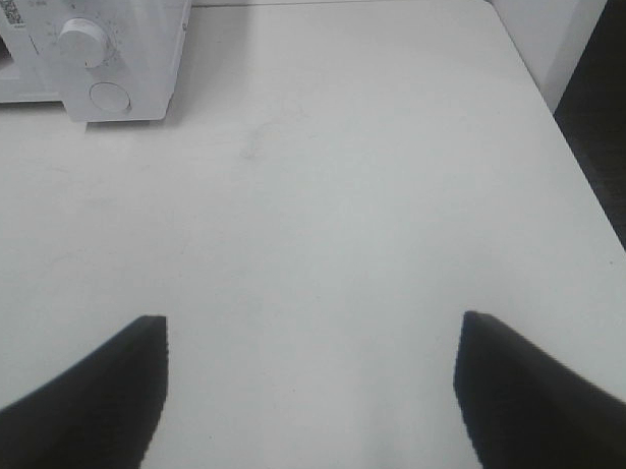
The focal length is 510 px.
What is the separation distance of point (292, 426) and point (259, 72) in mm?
389

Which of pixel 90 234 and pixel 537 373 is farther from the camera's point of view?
pixel 90 234

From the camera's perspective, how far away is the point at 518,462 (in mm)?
94

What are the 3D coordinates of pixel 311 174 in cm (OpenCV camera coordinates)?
(-0.1, -5.6, 46.9)

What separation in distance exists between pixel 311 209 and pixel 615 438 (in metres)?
0.377

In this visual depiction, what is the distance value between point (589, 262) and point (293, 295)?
235mm

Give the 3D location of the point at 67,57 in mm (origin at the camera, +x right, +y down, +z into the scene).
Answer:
(-203, -147, 420)

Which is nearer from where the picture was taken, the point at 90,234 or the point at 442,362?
the point at 442,362

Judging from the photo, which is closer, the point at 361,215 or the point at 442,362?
the point at 442,362

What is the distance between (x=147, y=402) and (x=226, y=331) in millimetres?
267

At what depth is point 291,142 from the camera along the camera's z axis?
19.50 inches

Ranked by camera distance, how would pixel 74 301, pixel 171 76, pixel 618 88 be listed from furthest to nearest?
1. pixel 618 88
2. pixel 171 76
3. pixel 74 301

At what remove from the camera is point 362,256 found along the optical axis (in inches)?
16.14

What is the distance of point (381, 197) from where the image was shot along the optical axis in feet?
1.476

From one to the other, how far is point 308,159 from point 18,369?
0.286 meters

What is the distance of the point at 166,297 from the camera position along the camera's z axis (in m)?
0.387

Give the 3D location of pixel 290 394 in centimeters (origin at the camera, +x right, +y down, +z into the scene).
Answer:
(-1.5, 10.5, 34.1)

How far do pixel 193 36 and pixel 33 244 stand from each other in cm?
32.5

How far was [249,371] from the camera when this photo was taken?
1.150 ft

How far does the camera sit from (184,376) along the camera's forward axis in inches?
13.73

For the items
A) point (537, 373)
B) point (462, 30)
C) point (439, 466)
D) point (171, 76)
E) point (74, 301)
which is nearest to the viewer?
point (537, 373)

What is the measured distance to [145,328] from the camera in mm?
107

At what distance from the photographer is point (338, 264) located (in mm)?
405
